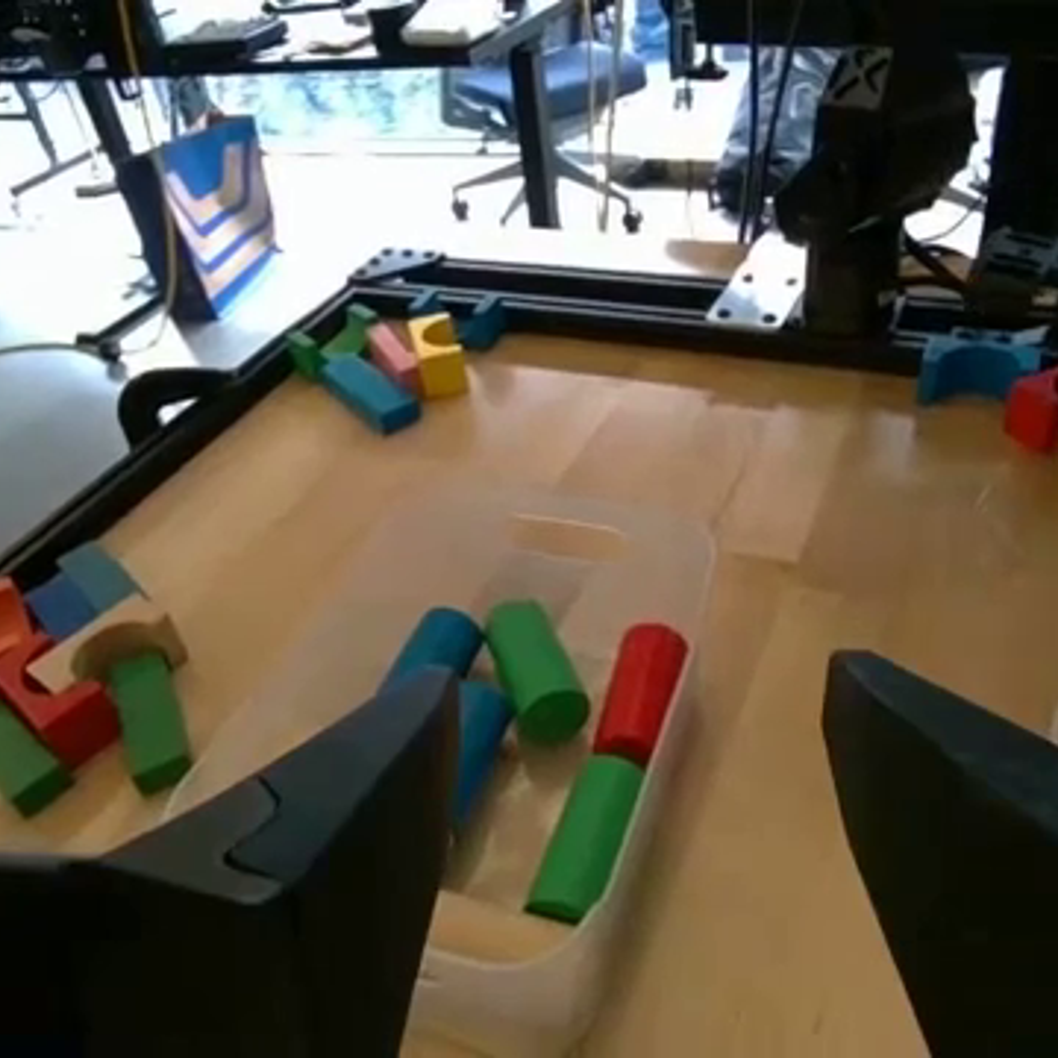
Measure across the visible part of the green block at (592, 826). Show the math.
True size ≈ 6.2 cm
Edges: (556, 919), (620, 758)
Size in pixels = √((620 - 556)² + (919 - 758)²) = 173 px
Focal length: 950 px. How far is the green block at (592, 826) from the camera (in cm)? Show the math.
Distance from the camera = focal length · true size / size in pixels = 950 · 6.2 / 173 = 34.0 cm
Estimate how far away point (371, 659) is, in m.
0.45
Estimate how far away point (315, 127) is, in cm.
357.9
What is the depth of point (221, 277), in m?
2.99
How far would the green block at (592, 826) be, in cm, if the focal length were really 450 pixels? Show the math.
Distance from the camera = focal length · true size / size in pixels = 450 · 6.2 / 173 = 16.1 cm
